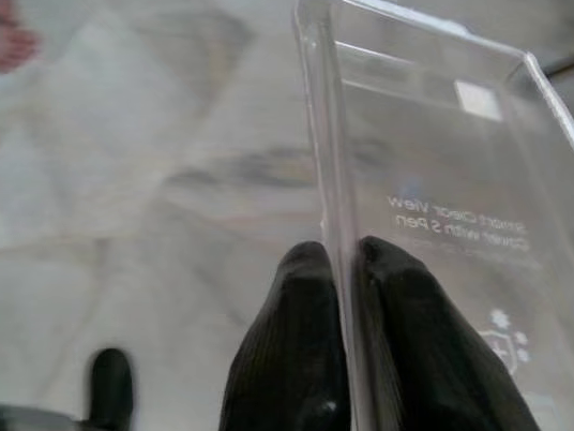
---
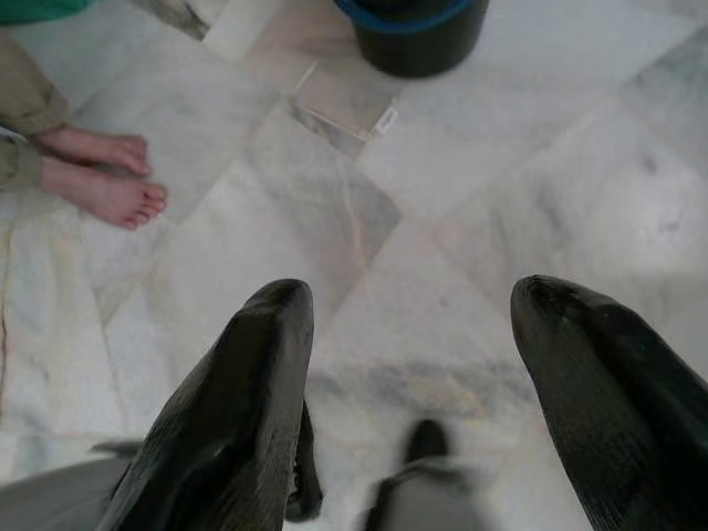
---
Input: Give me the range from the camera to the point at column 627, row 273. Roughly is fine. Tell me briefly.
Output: Around 0.66 metres.
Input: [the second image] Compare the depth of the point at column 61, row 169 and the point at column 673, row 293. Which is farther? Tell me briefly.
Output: The point at column 61, row 169, by depth.
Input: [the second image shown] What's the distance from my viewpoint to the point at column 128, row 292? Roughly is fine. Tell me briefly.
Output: Its depth is about 0.79 metres.
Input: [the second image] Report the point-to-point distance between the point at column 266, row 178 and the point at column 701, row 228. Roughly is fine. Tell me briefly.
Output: Somewhere around 0.69 metres.
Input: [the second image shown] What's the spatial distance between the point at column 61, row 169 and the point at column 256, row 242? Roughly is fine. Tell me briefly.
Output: About 0.37 metres apart.
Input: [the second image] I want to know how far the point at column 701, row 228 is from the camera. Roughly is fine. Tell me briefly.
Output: It's roughly 0.66 metres from the lens.
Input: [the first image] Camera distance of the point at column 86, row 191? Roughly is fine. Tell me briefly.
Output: About 0.77 metres.
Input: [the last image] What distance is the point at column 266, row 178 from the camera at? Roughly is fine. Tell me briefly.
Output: It's roughly 0.80 metres from the lens.
